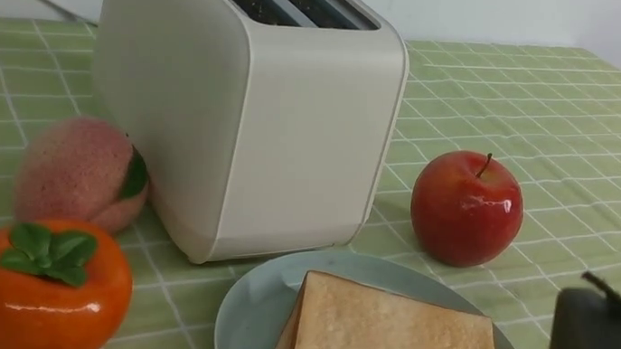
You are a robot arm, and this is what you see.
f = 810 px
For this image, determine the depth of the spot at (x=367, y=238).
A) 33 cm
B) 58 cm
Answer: B)
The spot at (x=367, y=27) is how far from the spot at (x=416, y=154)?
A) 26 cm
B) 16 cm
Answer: A)
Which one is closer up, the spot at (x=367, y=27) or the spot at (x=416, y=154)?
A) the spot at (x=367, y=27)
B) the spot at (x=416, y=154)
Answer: A)
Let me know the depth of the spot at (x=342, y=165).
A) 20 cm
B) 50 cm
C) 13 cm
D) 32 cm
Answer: B)
